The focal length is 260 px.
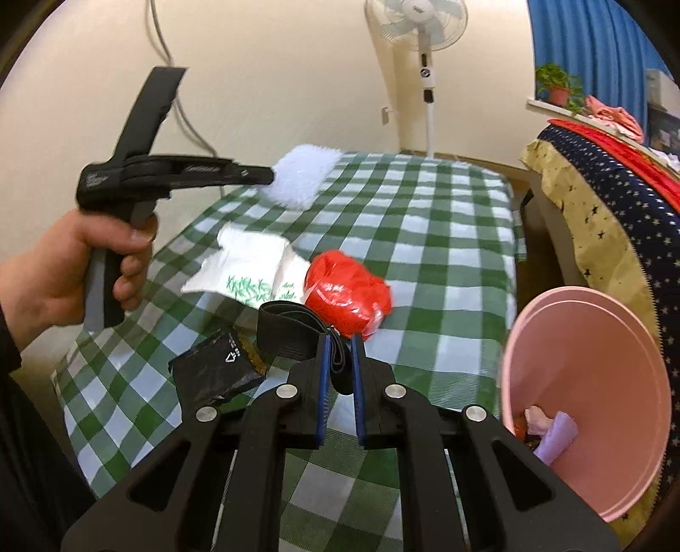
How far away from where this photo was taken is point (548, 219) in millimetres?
597

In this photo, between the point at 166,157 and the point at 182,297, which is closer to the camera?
the point at 166,157

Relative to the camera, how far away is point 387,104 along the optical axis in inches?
42.48

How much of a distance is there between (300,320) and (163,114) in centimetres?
17.4

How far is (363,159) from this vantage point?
1.630 feet

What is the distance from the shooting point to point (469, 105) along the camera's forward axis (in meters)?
1.039

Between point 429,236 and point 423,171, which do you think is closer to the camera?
point 429,236

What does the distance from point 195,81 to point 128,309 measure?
0.390 metres

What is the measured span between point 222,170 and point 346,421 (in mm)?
194

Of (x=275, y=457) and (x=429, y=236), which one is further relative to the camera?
(x=429, y=236)

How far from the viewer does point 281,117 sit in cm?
51.5

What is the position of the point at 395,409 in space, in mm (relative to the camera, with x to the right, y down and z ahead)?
(16, 38, 68)

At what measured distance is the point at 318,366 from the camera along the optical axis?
0.089m

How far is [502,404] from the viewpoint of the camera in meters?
0.139

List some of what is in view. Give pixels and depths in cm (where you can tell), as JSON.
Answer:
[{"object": "desk", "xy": [446, 238], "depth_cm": 27.3}, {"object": "pink bin", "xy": [595, 361]}, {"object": "crumpled plastic bag", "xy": [347, 295], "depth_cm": 19.2}, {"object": "flat wrapper", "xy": [213, 376], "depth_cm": 18.1}, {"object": "checked tablecloth", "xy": [425, 221], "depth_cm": 30.4}, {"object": "black band", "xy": [289, 327]}]

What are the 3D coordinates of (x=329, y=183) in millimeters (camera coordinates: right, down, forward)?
(-19, -173, 449)

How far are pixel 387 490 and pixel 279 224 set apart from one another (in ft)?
1.069

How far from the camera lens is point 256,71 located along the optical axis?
0.399m
